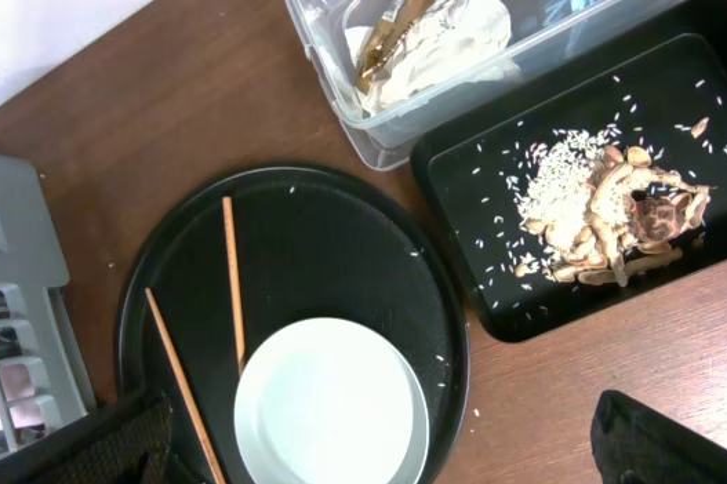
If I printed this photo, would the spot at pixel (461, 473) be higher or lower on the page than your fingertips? The spot at pixel (461, 473) is lower in the photo.
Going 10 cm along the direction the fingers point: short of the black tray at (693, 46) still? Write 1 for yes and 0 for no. 1
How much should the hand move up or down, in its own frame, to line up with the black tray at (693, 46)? The gripper should go 7.0 cm up.
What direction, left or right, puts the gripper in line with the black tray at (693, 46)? It's right for the black tray at (693, 46).
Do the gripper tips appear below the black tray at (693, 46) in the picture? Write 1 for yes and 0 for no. 1.
